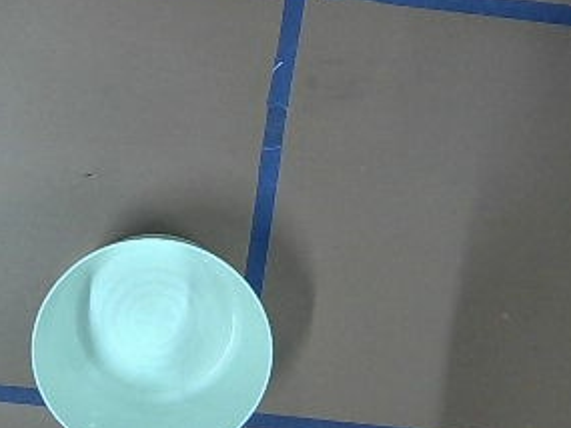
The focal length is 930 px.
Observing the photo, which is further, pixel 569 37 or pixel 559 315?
pixel 559 315

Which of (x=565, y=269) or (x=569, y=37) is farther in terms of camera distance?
(x=565, y=269)

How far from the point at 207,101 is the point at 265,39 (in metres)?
0.04

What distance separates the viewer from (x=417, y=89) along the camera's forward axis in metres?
0.48

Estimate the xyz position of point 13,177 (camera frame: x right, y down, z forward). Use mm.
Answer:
(-141, -19, 473)

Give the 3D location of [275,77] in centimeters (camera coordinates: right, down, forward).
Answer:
(-0.5, -7.0, 47.2)

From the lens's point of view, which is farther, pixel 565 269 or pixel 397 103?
pixel 565 269

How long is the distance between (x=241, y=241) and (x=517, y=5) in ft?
0.60

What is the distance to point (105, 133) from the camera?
0.47 meters

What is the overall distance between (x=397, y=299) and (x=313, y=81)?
0.417 feet

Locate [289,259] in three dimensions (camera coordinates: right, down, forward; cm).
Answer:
(0.2, 2.4, 49.9)

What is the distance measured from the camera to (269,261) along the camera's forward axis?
0.50 m

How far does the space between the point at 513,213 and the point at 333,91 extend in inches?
4.57

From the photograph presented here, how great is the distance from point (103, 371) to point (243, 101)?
165 millimetres

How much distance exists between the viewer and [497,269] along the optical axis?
1.678ft

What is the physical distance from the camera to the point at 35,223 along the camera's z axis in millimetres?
480

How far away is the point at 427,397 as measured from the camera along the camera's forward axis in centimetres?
52.8

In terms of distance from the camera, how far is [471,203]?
0.50 metres

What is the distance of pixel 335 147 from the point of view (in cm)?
48.5

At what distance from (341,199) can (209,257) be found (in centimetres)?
7.9

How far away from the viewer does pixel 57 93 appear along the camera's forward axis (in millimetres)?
463
